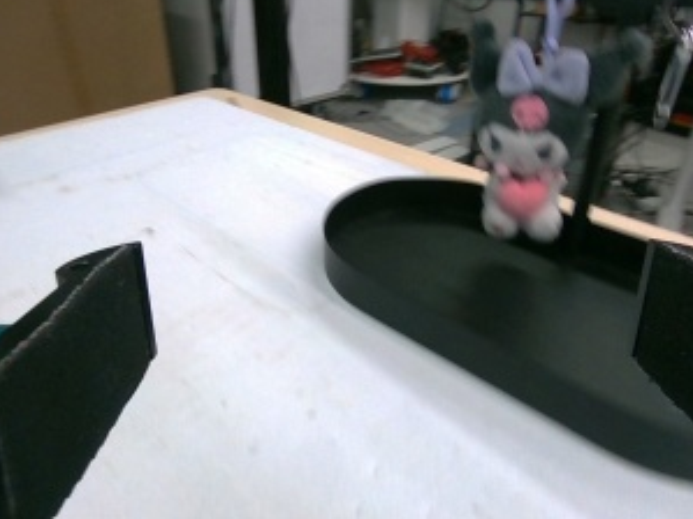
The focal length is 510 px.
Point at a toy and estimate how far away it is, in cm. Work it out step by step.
Pixel: (538, 100)
Edges: (552, 240), (561, 50)
Size in the image = √((561 − 552)² + (240 − 50)²) = 190 px
True size ≈ 11.3 cm
Distance from the camera = focal length × true size / size in the image = 510 × 11.3 / 190 = 30.3 cm
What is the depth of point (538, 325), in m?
0.297
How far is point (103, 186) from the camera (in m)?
0.468
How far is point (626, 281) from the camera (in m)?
0.331
